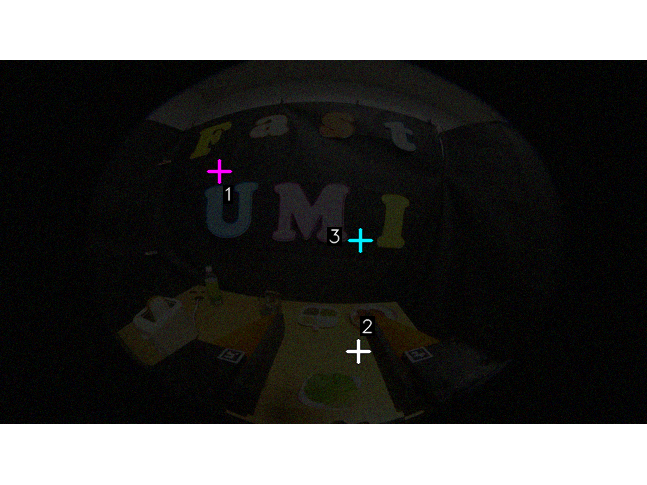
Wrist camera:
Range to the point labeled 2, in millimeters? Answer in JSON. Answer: {"answer_mm": 411}
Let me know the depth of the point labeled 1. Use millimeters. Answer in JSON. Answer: {"answer_mm": 686}
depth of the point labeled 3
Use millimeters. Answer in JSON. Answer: {"answer_mm": 790}
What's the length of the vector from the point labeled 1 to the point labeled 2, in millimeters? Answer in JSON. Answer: {"answer_mm": 1147}
